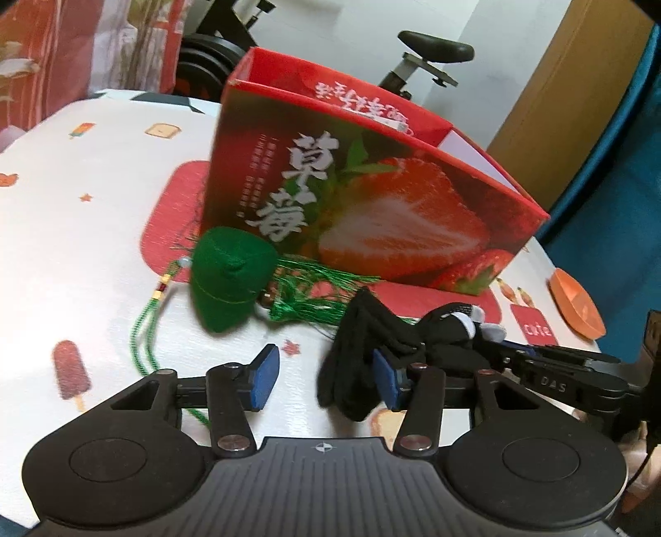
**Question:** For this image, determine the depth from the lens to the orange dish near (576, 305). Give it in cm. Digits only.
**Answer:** 40

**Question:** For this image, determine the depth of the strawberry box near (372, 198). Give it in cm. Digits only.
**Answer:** 21

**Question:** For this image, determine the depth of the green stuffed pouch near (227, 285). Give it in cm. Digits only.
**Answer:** 16

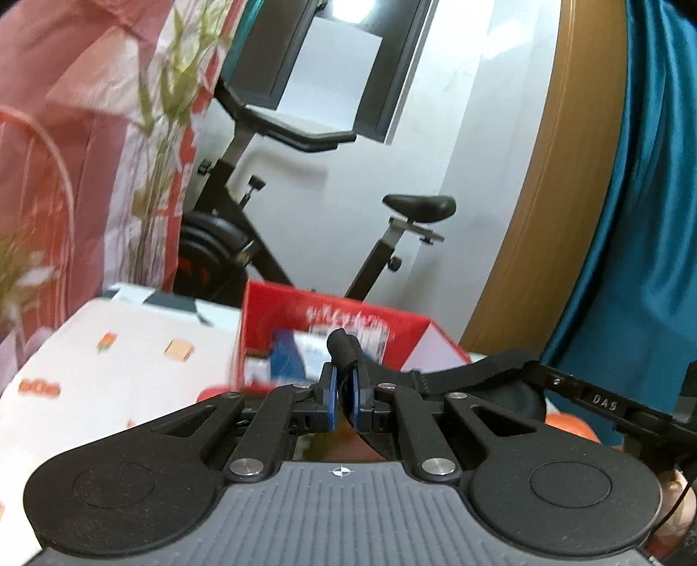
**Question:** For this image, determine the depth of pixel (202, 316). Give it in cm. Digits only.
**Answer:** 56

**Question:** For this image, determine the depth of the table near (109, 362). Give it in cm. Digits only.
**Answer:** 35

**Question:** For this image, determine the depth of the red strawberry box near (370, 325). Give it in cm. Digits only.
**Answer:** 51

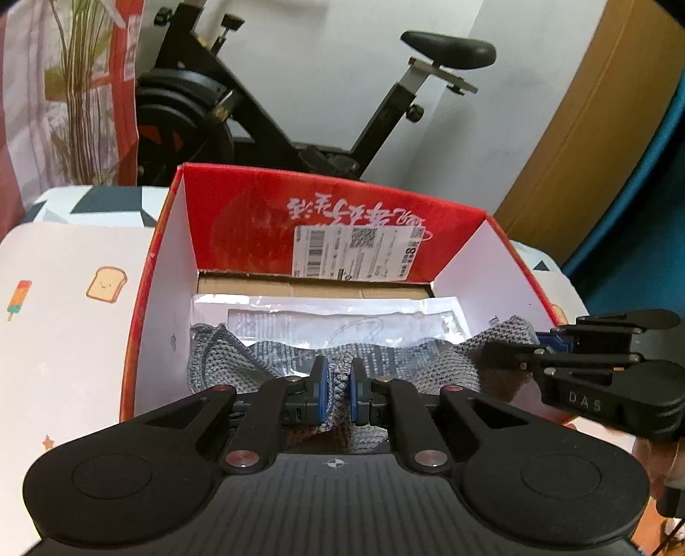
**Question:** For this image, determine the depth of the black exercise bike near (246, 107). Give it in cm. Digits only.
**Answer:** 69

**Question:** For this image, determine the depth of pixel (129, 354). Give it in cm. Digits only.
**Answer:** 12

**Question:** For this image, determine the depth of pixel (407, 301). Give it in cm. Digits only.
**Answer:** 30

